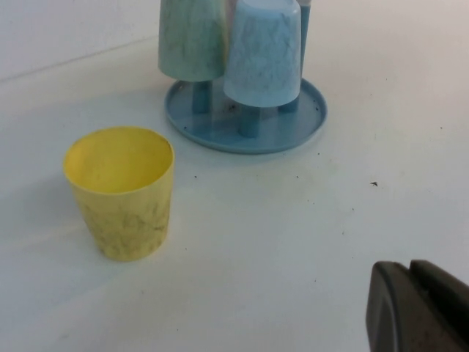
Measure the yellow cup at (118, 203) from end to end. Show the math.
Physical span ≈ 10.0 cm
Opposite edges: (118, 127), (118, 259)
Apparent span = 259 - 127 = 132 px
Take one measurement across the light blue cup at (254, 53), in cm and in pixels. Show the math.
Physical span ≈ 6.5 cm
Opposite edges: (229, 53), (300, 53)
Apparent span = 300 - 229 = 71 px
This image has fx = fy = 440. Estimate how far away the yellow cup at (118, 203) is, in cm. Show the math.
Distance from the camera = focal length * physical span / apparent span = 440 * 10.0 / 132 = 33.3 cm
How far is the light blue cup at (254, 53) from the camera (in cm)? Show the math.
Distance from the camera = focal length * physical span / apparent span = 440 * 6.5 / 71 = 40.3 cm
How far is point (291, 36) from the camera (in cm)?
39.3
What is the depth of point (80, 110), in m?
0.492
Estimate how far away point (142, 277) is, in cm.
33.2
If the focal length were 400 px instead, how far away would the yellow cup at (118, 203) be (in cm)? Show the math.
Distance from the camera = focal length * physical span / apparent span = 400 * 10.0 / 132 = 30.3 cm
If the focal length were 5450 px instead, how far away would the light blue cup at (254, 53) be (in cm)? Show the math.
Distance from the camera = focal length * physical span / apparent span = 5450 * 6.5 / 71 = 498.9 cm
